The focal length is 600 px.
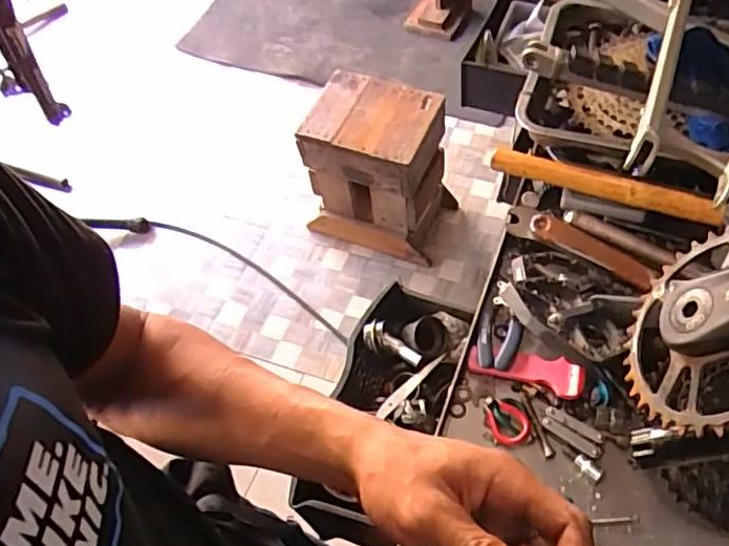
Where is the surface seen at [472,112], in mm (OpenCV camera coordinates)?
(367, -537, 2032)

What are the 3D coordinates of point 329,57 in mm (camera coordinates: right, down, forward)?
(-119, -785, 2274)

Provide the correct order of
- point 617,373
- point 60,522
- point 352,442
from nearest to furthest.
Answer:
point 60,522, point 352,442, point 617,373

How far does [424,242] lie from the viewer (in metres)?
1.756

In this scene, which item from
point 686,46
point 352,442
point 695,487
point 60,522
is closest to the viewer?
point 60,522

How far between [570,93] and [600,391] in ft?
1.239

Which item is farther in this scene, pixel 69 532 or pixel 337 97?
pixel 337 97

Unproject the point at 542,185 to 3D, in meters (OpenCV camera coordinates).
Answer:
(0.217, -0.106, 0.717)

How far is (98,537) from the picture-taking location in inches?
10.62

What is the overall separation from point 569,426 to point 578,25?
55.8 centimetres

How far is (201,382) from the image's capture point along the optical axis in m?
0.411

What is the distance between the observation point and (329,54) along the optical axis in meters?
2.297

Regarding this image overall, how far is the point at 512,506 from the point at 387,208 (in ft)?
4.450

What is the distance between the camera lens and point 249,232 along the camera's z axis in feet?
6.074

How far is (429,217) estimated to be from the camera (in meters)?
1.832

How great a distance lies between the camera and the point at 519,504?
0.290 m

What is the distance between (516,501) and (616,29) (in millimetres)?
738

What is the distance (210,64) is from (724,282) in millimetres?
2215

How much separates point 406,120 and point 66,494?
1.344 metres

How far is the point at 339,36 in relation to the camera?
92.52 inches

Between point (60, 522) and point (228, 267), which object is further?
point (228, 267)

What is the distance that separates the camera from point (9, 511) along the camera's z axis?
0.757ft

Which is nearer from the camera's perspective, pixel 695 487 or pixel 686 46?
pixel 695 487
